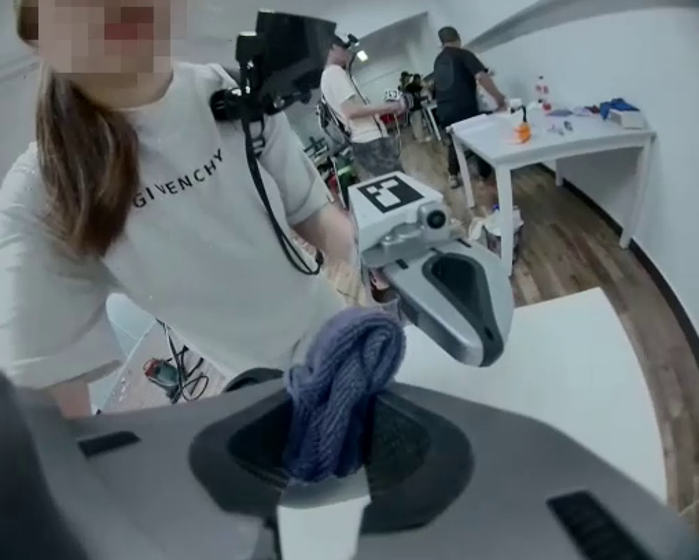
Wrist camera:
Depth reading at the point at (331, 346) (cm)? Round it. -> approximately 9 cm
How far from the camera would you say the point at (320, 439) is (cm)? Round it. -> approximately 8 cm
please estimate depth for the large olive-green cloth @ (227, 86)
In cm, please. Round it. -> no large olive-green cloth in this image
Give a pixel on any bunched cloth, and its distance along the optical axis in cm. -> (341, 385), 9 cm
